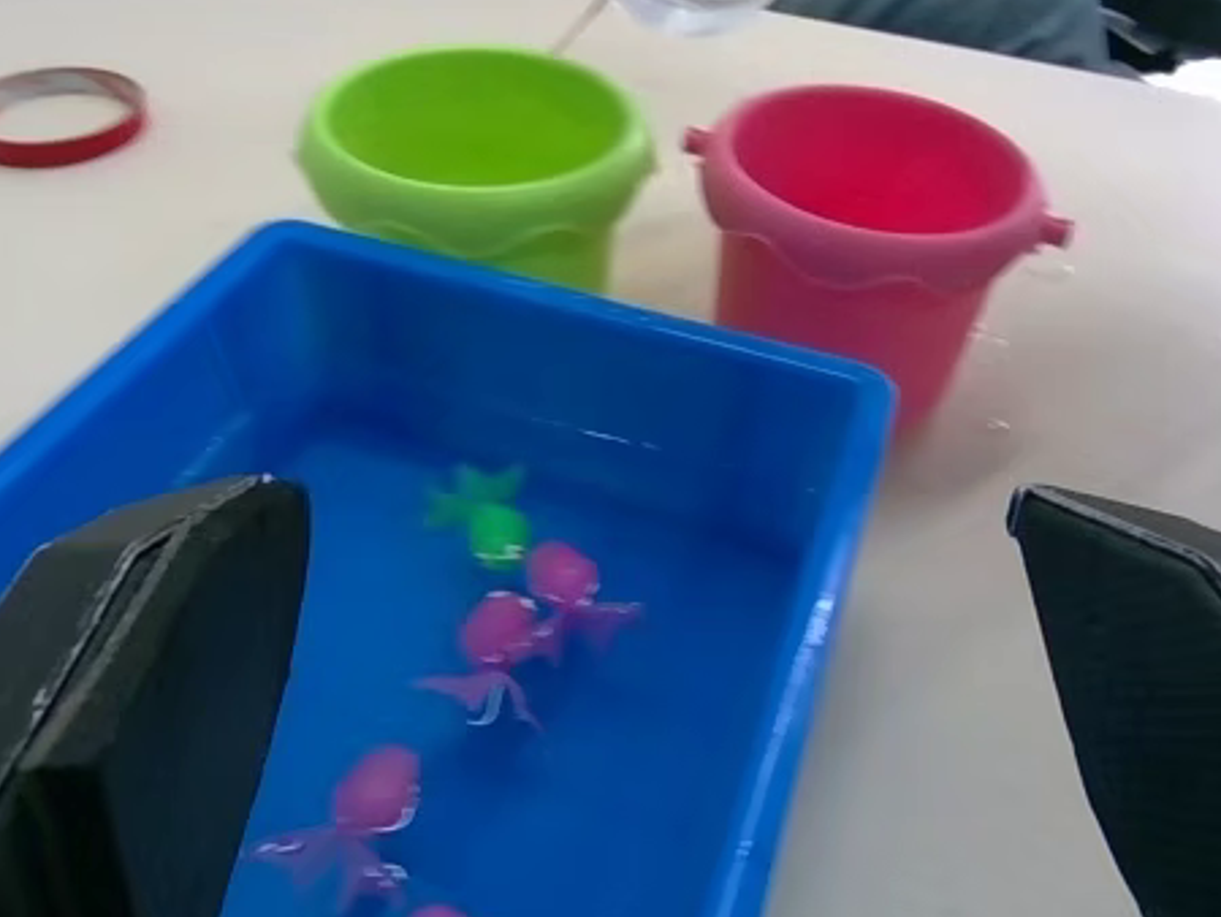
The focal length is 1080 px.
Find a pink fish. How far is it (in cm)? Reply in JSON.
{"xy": [378, 790], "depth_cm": 25.2}
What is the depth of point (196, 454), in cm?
31.2
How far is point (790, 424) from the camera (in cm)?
30.4
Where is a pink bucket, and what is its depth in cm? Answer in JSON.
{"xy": [866, 288], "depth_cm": 34.1}
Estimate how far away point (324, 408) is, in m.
0.354
